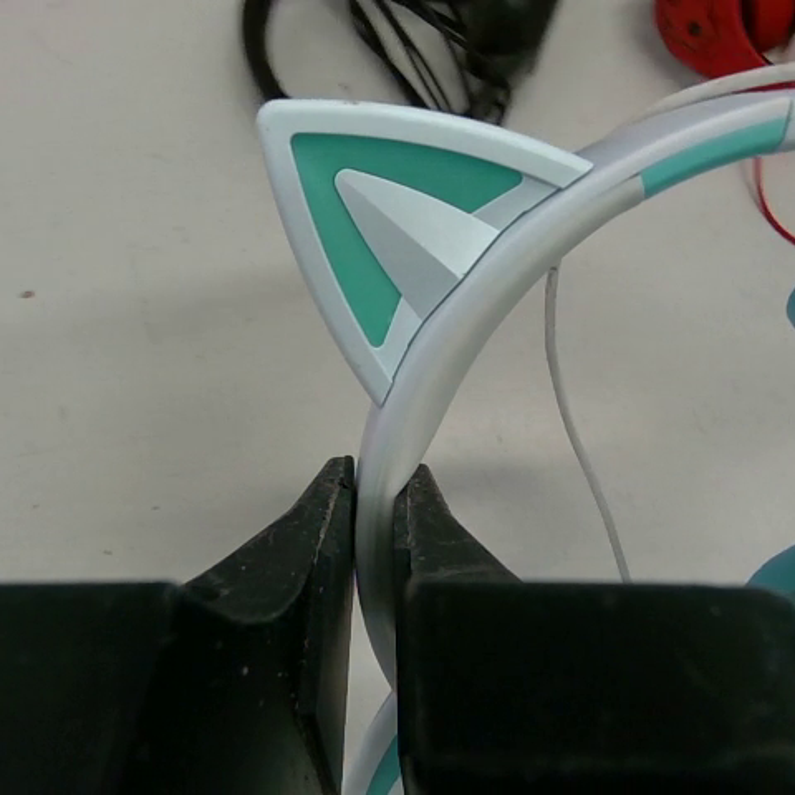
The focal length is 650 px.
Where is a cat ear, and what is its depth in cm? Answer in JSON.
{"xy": [393, 197], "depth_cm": 10.6}
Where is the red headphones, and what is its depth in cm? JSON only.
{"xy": [721, 37], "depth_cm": 37.2}
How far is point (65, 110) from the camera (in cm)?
40.0
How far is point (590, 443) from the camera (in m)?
0.36
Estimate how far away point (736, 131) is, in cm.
9.9
